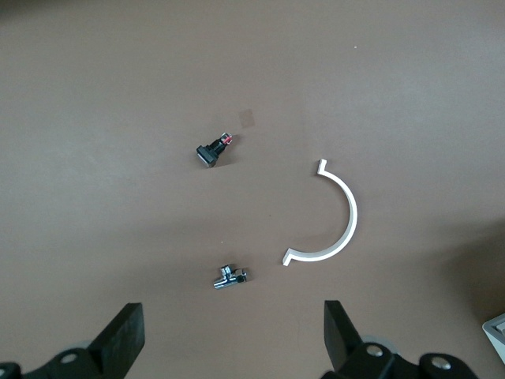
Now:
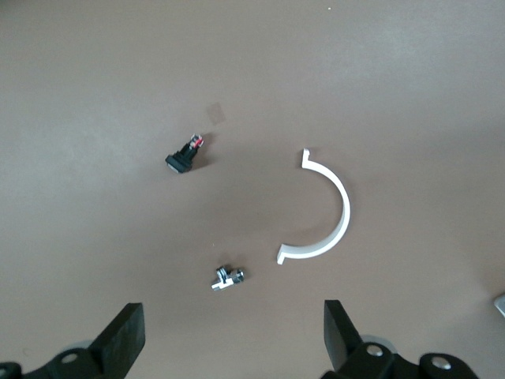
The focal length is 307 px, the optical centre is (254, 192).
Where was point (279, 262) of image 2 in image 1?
[285, 264]
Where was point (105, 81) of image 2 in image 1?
[151, 76]
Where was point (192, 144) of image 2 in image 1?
[222, 140]
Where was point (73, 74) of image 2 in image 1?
[123, 66]
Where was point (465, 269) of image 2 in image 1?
[456, 290]
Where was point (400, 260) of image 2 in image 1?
[397, 276]
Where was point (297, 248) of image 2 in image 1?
[302, 253]
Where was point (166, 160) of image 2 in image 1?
[197, 150]
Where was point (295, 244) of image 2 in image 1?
[301, 249]
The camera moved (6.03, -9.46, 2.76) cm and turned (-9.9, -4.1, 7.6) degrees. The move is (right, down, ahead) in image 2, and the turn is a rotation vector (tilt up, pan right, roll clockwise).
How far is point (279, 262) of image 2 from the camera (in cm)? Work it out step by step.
In image 1: (285, 264)
Lens distortion: small
Without the rotation = (285, 264) rotated by (9.9, 4.1, -7.6) degrees = (312, 204)
Shift in y = 204 - 262 = -58 px
Pixels from centre = 204 - 192 = 12 px
Depth = (focal length · move down - pixels from centre · move ahead) / shift = (307 · (-9.46) - 12 · 2.76) / (-58) = (-2904.22 - 33.12) / (-58) = -2937.34 / (-58) = 50.6 cm
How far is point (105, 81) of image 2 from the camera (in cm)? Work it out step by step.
In image 1: (151, 76)
Lens distortion: small
Without the rotation = (151, 76) rotated by (9.9, 4.1, -7.6) degrees = (149, 29)
Shift in y = 29 - 81 = -52 px
Pixels from centre = 29 - 192 = -163 px
Depth = (focal length · move down - pixels from centre · move ahead) / shift = (307 · (-9.46) - (-163) · 2.76) / (-52) = (-2904.22 - (-449.88)) / (-52) = -2454.34 / (-52) = 47.2 cm
